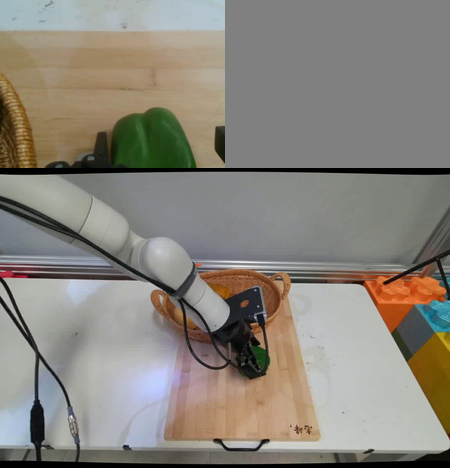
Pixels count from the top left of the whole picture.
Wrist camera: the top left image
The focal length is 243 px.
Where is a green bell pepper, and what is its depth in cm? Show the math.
Pixel: (153, 140)
Edges: (111, 146), (186, 139)
Size in pixels = √((186 - 111)² + (146 - 139)²) = 75 px
Physical size ≈ 5.6 cm
Depth = focal length · physical size / size in pixels = 243 · 5.6 / 75 = 18.1 cm
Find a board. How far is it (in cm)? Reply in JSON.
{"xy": [107, 72], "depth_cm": 26.4}
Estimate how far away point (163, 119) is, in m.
0.188
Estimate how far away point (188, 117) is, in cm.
24.6
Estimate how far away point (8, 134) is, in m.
0.233
